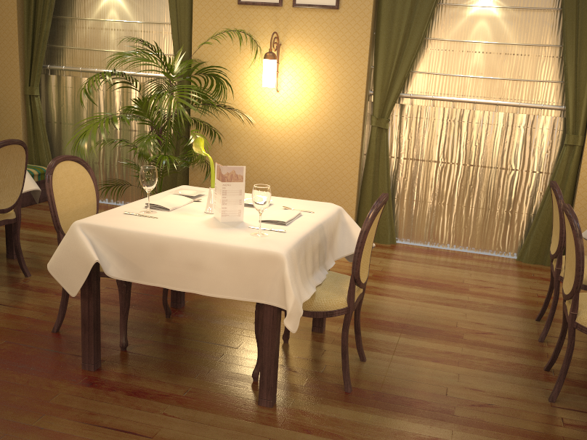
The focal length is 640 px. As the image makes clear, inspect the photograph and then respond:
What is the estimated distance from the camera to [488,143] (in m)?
5.54

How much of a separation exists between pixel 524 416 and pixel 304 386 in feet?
3.43

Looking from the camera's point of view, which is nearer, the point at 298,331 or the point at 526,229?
the point at 298,331

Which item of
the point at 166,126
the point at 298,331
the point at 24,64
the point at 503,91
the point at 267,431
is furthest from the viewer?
the point at 24,64

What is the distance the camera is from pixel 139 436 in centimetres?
265

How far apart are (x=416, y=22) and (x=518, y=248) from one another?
2155mm

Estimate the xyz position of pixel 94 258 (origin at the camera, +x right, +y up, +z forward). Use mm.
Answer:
(-862, -169, 2828)

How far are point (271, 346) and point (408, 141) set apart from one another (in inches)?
132

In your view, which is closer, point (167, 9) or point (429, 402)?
point (429, 402)

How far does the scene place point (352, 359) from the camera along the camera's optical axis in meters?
3.46

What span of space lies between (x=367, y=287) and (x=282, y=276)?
79.7 inches

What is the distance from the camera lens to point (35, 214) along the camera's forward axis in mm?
6108

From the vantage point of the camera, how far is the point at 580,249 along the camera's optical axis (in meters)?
2.91

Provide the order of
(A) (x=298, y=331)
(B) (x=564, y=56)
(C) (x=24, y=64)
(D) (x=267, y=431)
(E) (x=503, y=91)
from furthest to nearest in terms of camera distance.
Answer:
(C) (x=24, y=64) → (E) (x=503, y=91) → (B) (x=564, y=56) → (A) (x=298, y=331) → (D) (x=267, y=431)

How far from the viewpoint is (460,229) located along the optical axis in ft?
18.9

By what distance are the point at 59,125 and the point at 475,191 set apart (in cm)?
424

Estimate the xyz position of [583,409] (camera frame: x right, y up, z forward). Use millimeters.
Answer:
(1398, -917, 3054)

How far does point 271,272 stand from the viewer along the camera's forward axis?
8.99 feet

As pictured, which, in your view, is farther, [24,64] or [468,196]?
[24,64]

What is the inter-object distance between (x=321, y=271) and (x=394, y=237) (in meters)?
2.71

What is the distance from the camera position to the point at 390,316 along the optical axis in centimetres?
411

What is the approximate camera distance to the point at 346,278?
3264mm

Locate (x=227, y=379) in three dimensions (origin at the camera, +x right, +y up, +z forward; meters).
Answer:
(-0.33, -0.78, 3.17)
